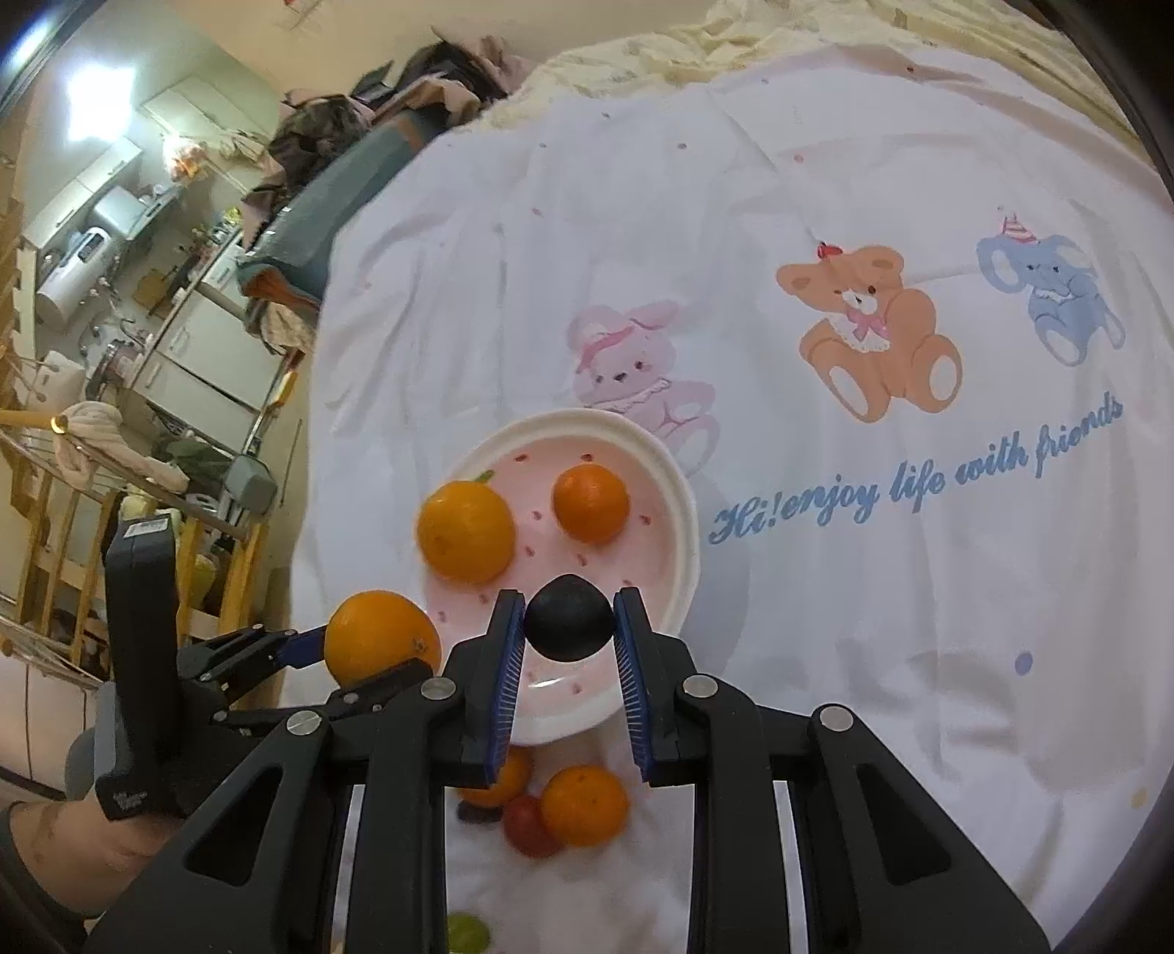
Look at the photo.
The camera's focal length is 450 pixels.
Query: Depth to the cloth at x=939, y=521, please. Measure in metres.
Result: 0.16
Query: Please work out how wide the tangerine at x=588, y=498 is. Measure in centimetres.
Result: 4
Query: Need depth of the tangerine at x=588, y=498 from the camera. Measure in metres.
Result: 0.23
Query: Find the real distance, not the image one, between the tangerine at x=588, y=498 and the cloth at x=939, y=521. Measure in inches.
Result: 7
